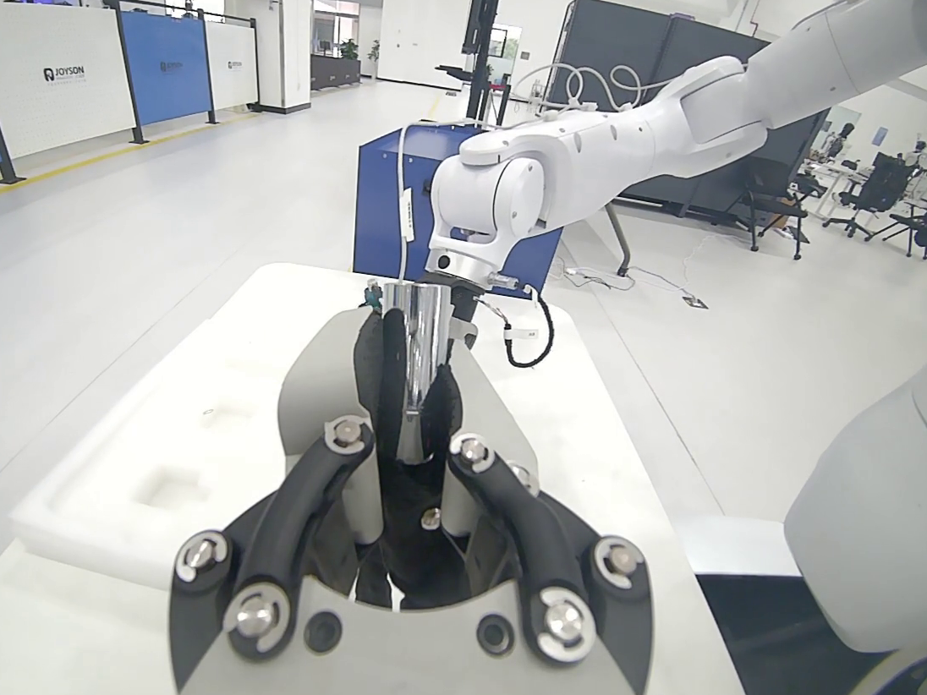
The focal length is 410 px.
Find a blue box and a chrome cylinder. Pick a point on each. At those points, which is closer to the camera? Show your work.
Blue box: at (376, 249), depth ≈ 84.5 cm
Chrome cylinder: at (425, 305), depth ≈ 11.6 cm
Depths: 11.6 < 84.5
Answer: chrome cylinder
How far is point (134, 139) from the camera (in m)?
3.75
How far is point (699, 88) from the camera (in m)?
0.43
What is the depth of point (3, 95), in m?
2.44
